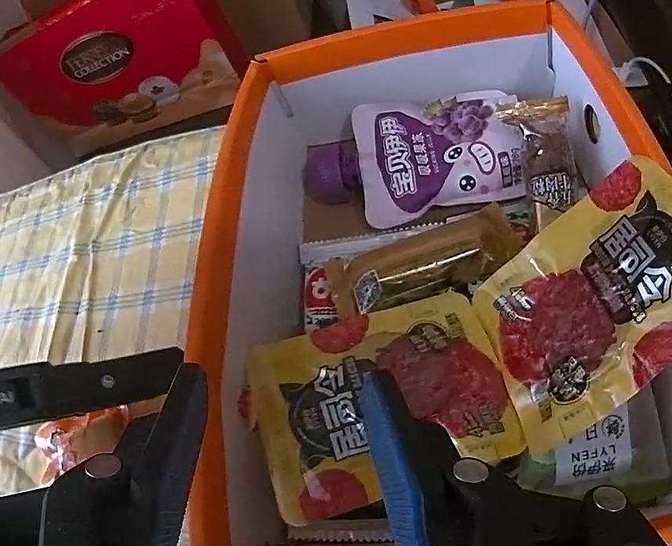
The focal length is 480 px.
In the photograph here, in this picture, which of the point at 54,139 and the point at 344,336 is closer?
the point at 344,336

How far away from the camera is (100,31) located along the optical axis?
49.7 centimetres

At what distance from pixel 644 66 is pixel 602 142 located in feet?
1.10

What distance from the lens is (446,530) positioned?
68 mm

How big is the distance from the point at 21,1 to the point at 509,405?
767 millimetres

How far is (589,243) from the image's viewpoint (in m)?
0.16

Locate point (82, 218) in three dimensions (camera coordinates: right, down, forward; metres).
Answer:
(-0.193, -0.041, 0.329)

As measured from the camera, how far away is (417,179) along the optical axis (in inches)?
9.46

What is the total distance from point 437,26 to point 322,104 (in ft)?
0.27

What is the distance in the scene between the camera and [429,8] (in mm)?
557

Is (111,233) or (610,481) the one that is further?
(111,233)

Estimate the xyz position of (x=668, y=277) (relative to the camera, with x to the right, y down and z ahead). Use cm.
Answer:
(10.8, 0.3, 12.9)

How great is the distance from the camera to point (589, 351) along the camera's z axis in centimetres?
14.5

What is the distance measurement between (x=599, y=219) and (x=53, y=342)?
319 millimetres

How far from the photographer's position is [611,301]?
0.475ft

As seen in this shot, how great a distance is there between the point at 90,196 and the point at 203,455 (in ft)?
0.88

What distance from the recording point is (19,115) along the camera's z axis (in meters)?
0.57

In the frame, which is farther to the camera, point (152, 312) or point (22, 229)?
point (22, 229)

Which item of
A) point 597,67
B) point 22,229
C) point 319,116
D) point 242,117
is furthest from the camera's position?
point 22,229

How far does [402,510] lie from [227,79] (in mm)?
624

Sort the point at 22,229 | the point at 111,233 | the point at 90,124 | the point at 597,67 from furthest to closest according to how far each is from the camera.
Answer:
the point at 90,124 → the point at 22,229 → the point at 111,233 → the point at 597,67

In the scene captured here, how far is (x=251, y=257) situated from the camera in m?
0.21

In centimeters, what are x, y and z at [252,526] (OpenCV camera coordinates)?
(-2.8, 9.3, 15.7)
